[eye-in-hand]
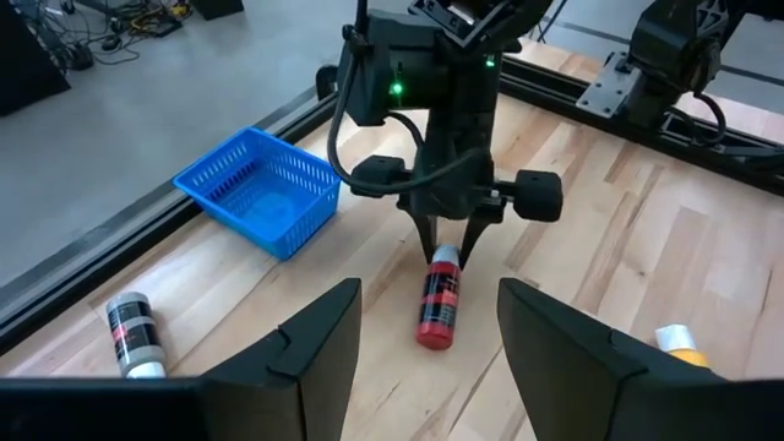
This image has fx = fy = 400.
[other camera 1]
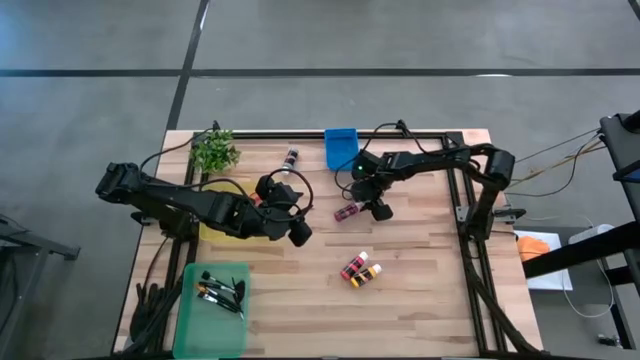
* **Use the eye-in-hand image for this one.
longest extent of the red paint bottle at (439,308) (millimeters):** 100
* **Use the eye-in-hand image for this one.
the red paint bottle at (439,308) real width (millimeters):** 32
